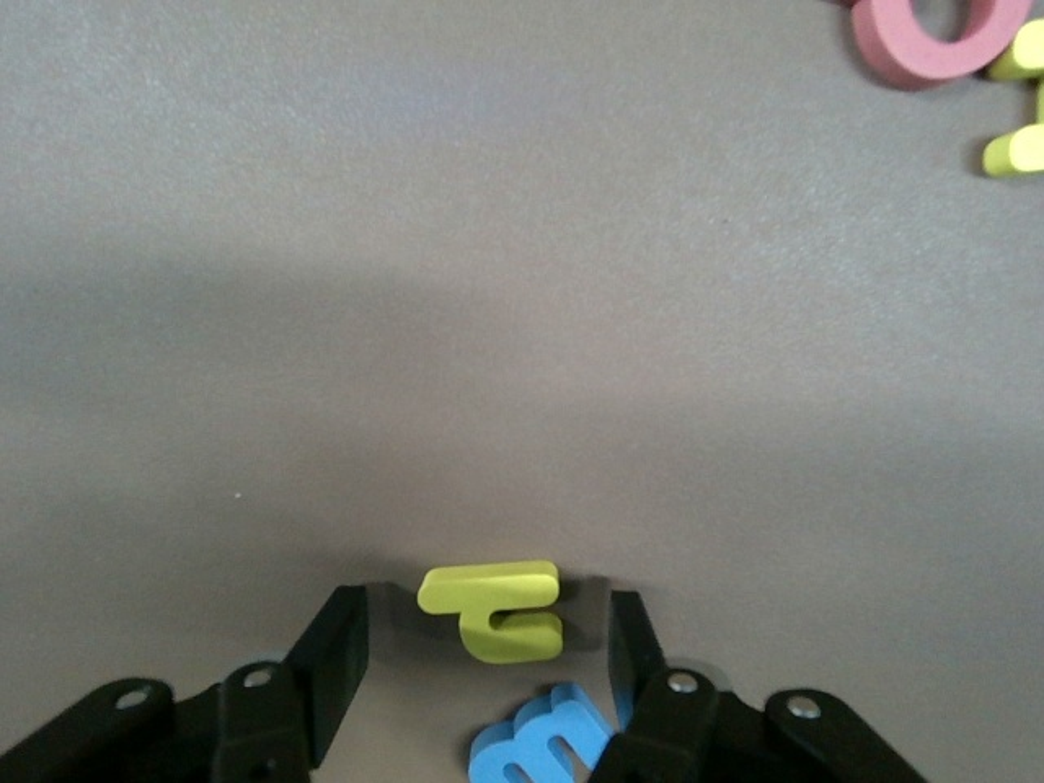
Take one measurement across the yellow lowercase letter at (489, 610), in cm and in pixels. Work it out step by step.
True size ≈ 2.4 cm
Edges: (486, 565), (493, 663)
Size in the image = √((493 − 486)² + (663 − 565)²) = 98 px
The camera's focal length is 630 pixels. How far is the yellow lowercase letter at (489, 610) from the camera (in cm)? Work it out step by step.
Depth = focal length × true size ÷ size in the image = 630 × 2.4 ÷ 98 = 15.4 cm
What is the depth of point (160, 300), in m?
0.142
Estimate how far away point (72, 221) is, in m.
0.138
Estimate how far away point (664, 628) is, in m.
0.160
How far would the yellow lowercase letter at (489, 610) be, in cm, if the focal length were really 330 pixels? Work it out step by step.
Depth = focal length × true size ÷ size in the image = 330 × 2.4 ÷ 98 = 8.1 cm
